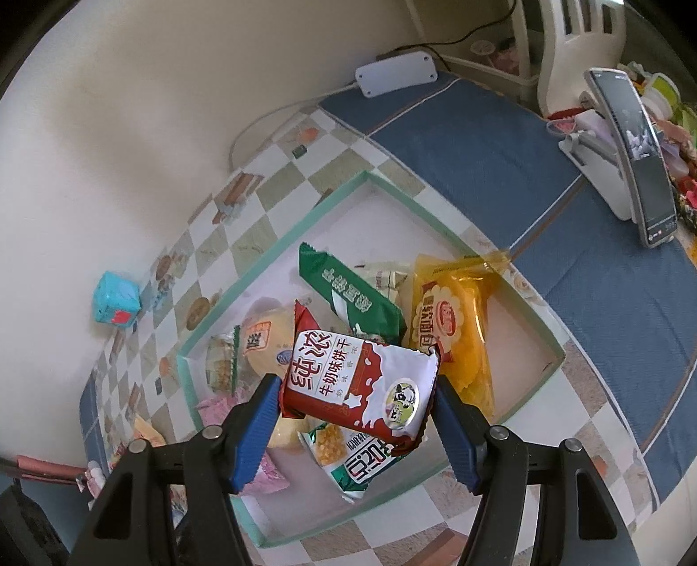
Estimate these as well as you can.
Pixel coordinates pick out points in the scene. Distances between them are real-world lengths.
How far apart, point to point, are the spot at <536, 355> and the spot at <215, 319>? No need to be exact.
30 cm
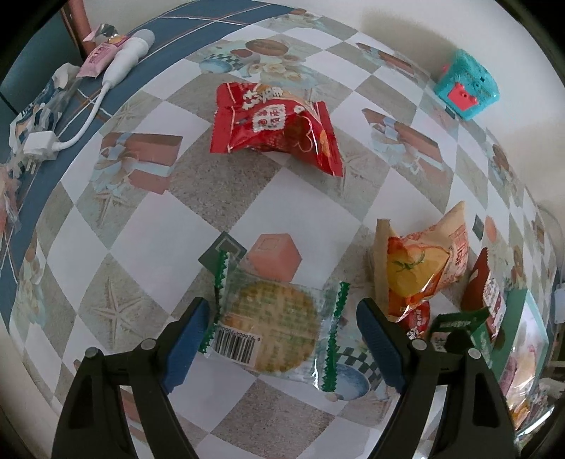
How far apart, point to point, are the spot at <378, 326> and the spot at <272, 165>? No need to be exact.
12 cm
